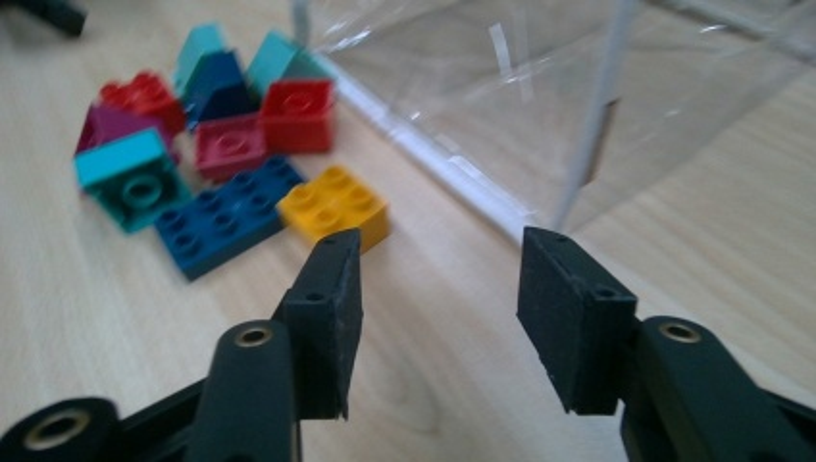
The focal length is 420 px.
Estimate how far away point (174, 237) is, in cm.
16.2
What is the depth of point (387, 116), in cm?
21.8
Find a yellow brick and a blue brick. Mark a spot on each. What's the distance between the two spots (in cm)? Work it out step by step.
Yellow brick: at (333, 206), depth ≈ 15.7 cm
Blue brick: at (226, 218), depth ≈ 17.2 cm
Difference across the image ≈ 4.7 cm
Depth difference = 17.2 - 15.7 = 1.5 cm
Straight-line distance = √(difference across the image² + depth difference²) = √(4.7² + 1.5²) = 4.9 cm
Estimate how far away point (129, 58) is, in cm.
26.9
